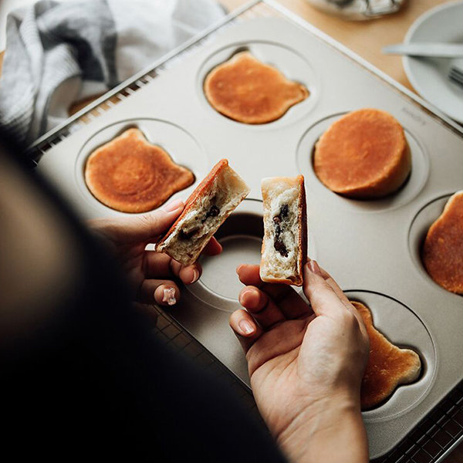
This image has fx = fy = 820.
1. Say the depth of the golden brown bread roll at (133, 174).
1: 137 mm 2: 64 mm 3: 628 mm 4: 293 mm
3
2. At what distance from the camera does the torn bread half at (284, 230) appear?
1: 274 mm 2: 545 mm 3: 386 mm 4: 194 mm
2
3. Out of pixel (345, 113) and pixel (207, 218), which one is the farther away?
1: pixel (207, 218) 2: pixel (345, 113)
2
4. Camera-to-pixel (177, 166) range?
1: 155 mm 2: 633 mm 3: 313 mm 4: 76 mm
2
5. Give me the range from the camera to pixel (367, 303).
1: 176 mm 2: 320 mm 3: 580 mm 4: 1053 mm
3
